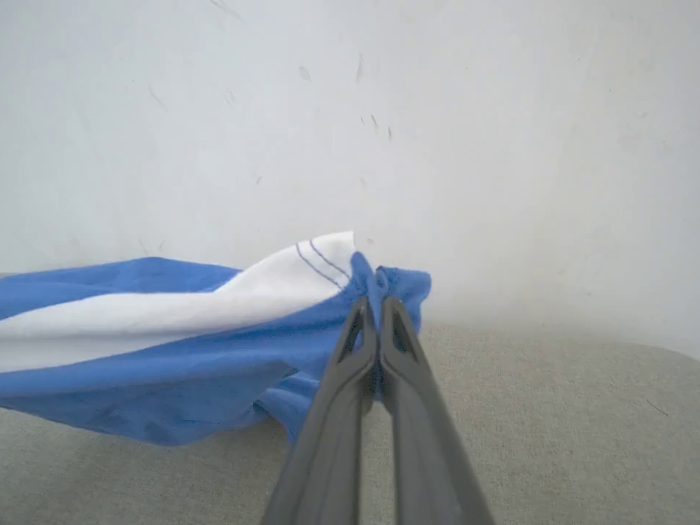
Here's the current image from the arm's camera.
Q: How far away from the viewer does the spot at pixel x=249, y=211 sit? (Unit: inches)
A: 21.0
Q: Which of the spot at pixel x=233, y=221 or the spot at pixel x=126, y=488 is the shorter distance from the camera?
A: spot at pixel x=126, y=488
Q: Calculate the distance from the spot at pixel x=644, y=317 to the spot at pixel x=126, y=488. (Unit: inches)
A: 24.3
Q: So how far away from us is the spot at pixel x=641, y=327 in this picture? (Unit: inches)
A: 18.9
Q: As seen in the photo, which lies farther from the camera: the spot at pixel x=644, y=317 or the spot at pixel x=515, y=32?
A: spot at pixel x=644, y=317
Q: How far is the spot at pixel x=632, y=88 from where the picture was taken? (Unit: inches)
A: 13.2
